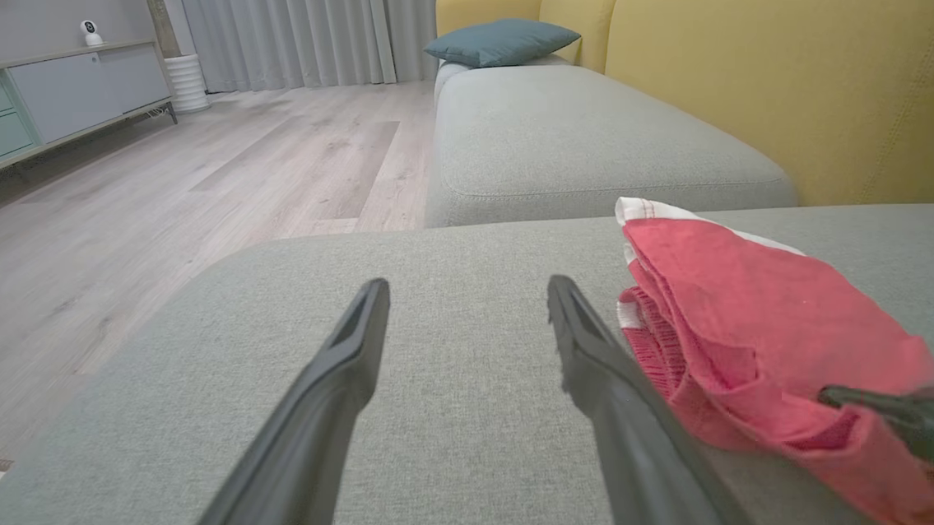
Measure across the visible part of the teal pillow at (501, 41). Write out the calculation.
True size ≈ 65.1 cm
Opposite edges: (424, 48), (579, 36)
Apparent size = √((579 − 424)² + (48 − 36)²) = 155 px
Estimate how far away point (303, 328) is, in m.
0.29
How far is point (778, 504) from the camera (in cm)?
16.6
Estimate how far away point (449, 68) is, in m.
1.68
